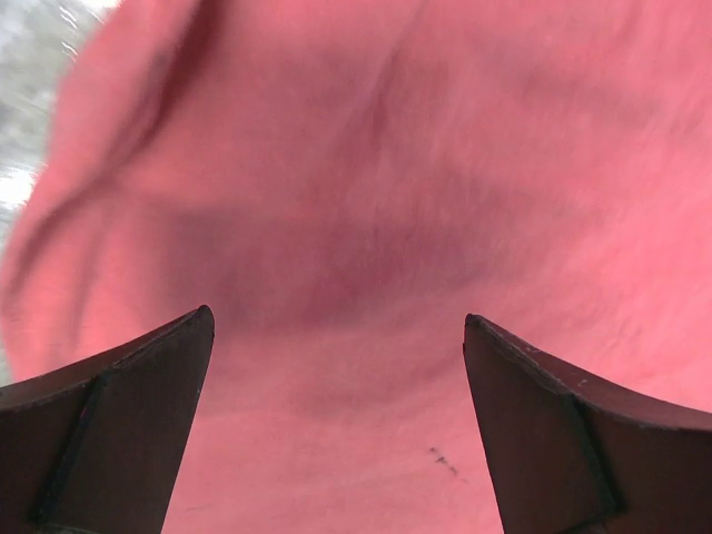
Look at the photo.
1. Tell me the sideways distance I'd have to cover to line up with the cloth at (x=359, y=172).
0.007 m right
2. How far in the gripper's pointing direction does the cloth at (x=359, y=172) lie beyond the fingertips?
approx. 0.046 m
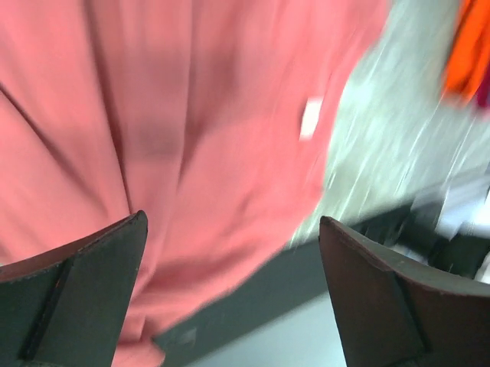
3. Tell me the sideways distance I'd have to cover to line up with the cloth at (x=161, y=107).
0.057 m left
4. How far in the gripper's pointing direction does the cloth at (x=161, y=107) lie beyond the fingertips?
approx. 0.104 m
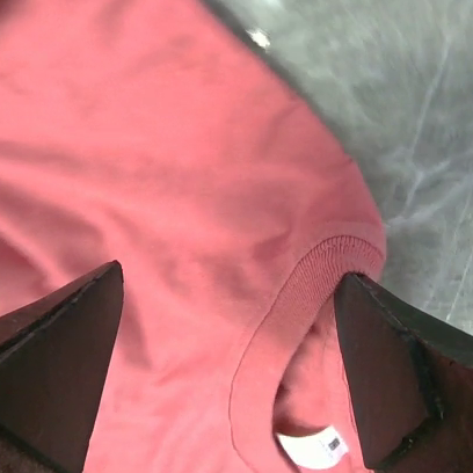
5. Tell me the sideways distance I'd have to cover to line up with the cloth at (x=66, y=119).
0.067 m left
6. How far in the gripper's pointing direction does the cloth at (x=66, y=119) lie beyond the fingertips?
approx. 0.067 m
